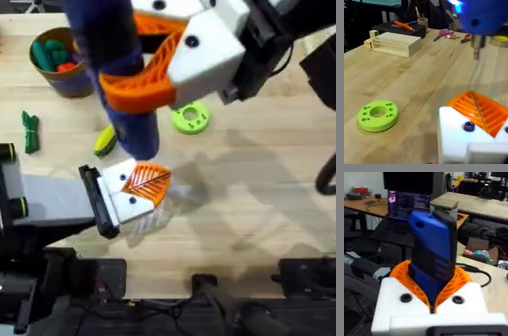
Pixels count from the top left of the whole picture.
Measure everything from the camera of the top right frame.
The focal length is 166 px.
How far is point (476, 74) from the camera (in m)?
0.57
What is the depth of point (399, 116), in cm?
39.2
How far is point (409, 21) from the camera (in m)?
0.99
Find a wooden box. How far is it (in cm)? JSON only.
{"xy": [393, 44], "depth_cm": 68.8}
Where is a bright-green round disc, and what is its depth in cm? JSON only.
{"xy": [377, 116], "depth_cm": 38.8}
